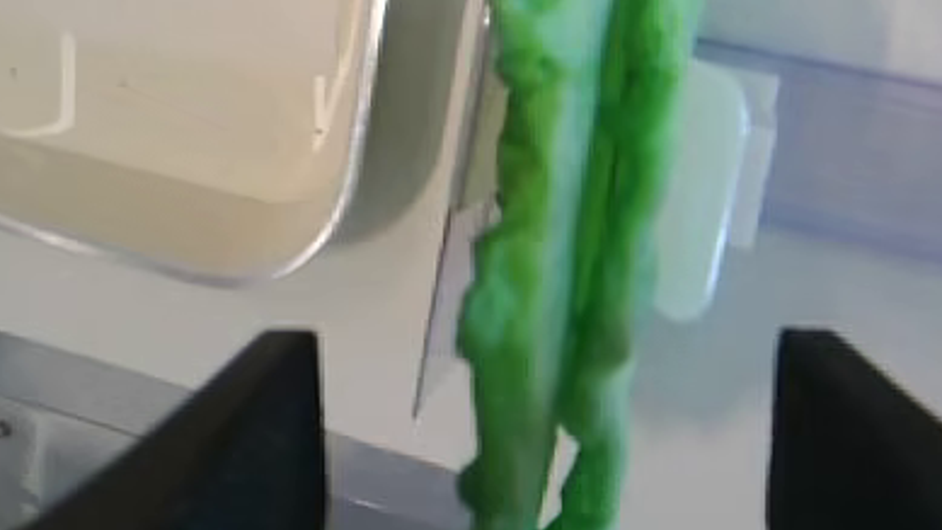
[request] What move in the gripper's own frame would carry the fingertips to the tray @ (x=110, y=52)? No need to be exact. Use a full sentence.
[reply] The arm brings its fingertips to the tray by translating the gripper 9 centimeters to the left, 0 centimeters up and 15 centimeters forward.
